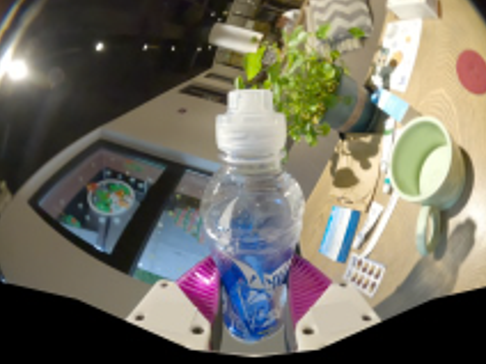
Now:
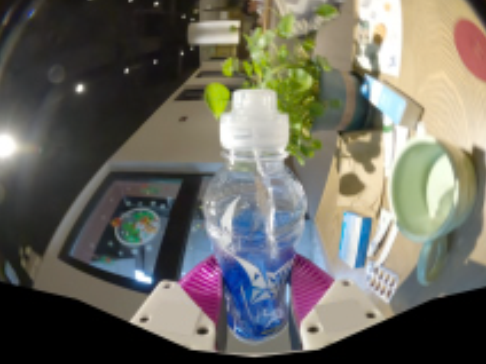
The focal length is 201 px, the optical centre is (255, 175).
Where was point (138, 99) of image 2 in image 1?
[146, 79]
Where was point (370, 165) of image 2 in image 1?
[366, 163]
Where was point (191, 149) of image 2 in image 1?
[183, 140]
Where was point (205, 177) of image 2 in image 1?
[189, 170]
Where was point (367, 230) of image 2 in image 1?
[355, 222]
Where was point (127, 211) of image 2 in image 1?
[105, 180]
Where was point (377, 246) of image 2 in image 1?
[363, 238]
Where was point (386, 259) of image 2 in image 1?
[372, 251]
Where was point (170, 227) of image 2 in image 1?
[143, 207]
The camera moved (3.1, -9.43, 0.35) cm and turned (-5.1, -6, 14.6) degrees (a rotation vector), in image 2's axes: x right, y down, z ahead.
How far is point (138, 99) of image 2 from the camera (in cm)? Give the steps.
Match in image 1: (146, 79)
Lens distortion: too large to triangulate
Estimated depth ≈ 251.9 cm
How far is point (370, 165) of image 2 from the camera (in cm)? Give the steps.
Match in image 1: (366, 163)
Lens distortion: too large to triangulate
Estimated depth ≈ 31.6 cm
